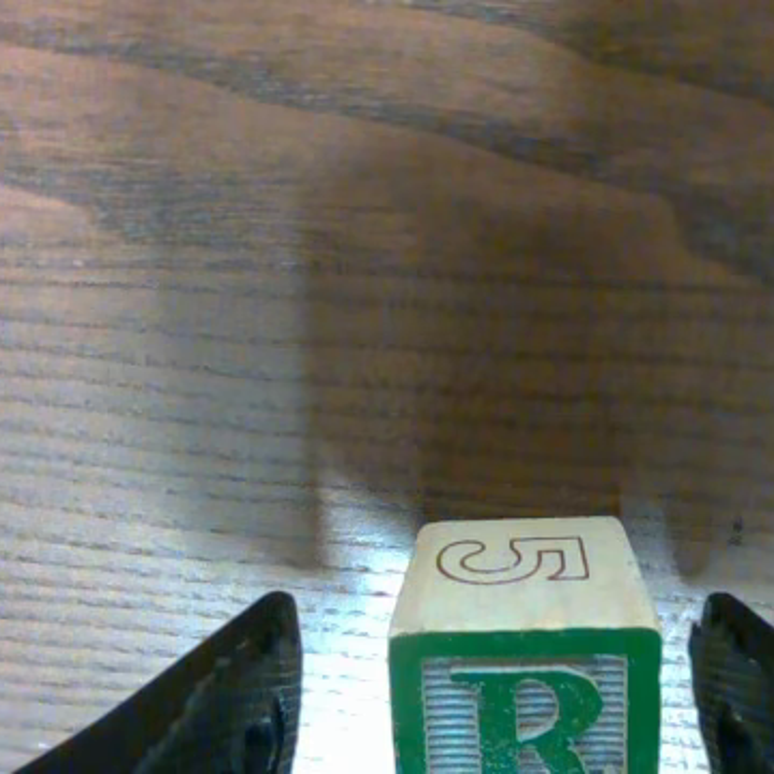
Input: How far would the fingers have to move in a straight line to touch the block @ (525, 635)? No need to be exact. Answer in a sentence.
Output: Right now, the block @ (525, 635) is 2 centimetres from the gripper tips.
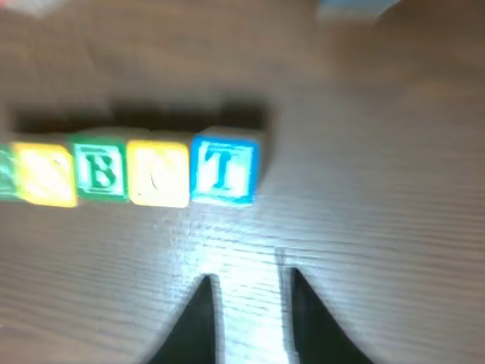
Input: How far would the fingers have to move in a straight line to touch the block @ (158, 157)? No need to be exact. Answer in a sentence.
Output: Right now, the block @ (158, 157) is 11 centimetres from the gripper tips.
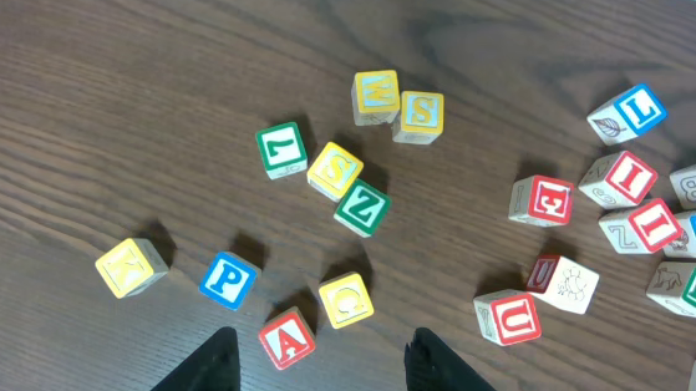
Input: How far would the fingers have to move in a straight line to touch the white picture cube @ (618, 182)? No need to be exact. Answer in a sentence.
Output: Right now, the white picture cube @ (618, 182) is 29 centimetres from the gripper tips.
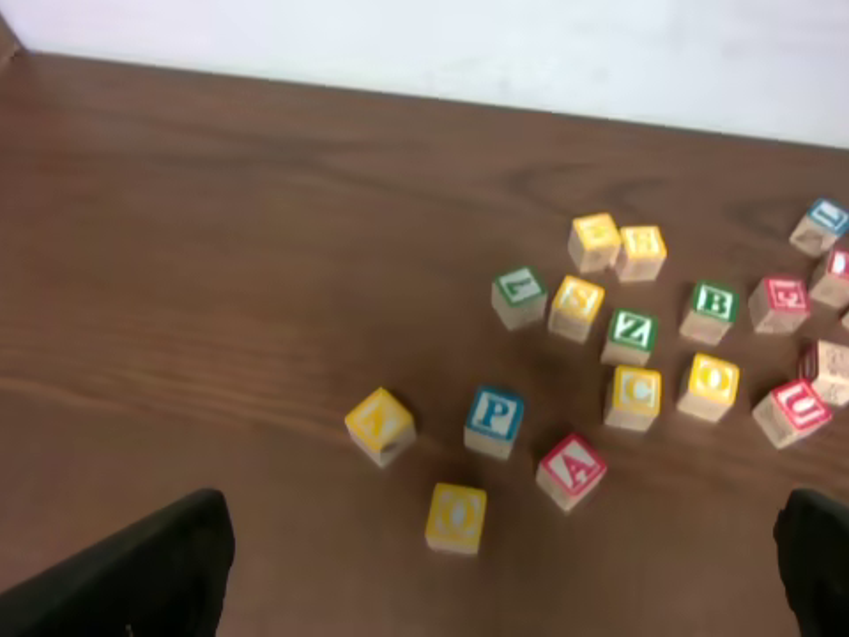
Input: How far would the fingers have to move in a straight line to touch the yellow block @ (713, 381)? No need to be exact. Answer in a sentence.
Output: Right now, the yellow block @ (713, 381) is 31 centimetres from the gripper tips.
